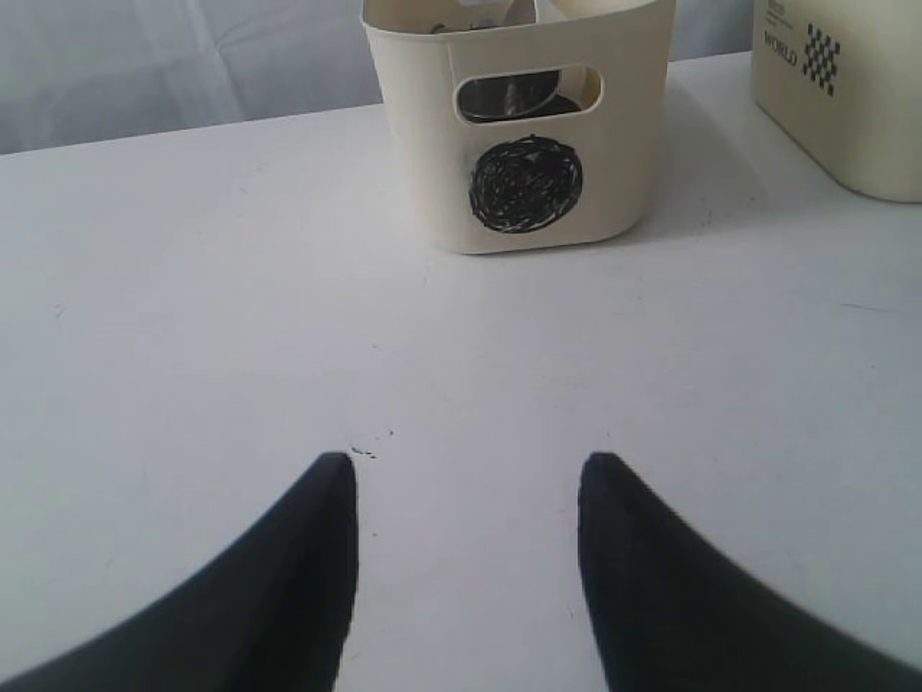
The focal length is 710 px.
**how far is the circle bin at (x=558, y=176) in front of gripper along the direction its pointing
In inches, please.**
12.1 inches forward.

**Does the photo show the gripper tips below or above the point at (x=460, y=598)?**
Above.

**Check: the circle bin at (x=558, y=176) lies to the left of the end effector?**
No.

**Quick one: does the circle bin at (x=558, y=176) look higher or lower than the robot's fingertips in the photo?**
Higher.

